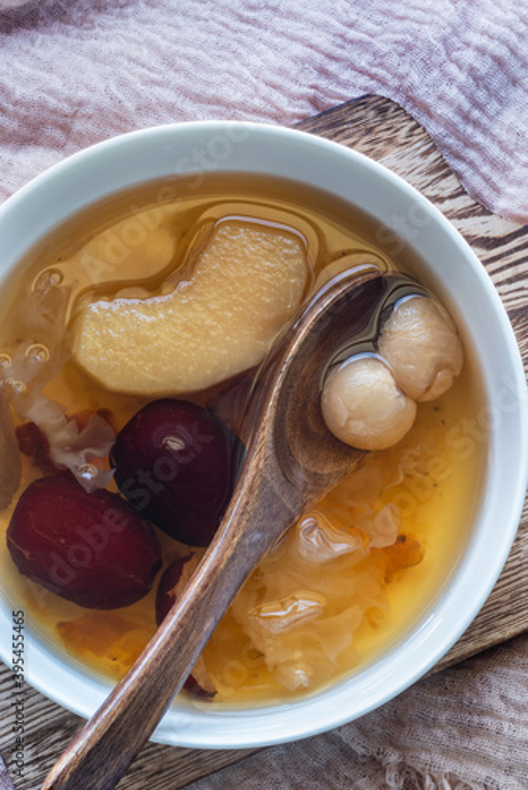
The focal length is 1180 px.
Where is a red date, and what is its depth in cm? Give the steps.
Location: (82, 544)
Opposite edges: (15, 509), (152, 580)
Span in the image = √((152 - 15)² + (580 - 509)²) = 154 px
Actual span ≈ 3.2 cm
Distance from the camera = focal length · actual span / span in the image = 1180 · 3.2 / 154 = 24.5 cm
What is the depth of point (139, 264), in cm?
25.5
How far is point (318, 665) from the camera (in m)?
0.25
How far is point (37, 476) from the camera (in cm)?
25.3
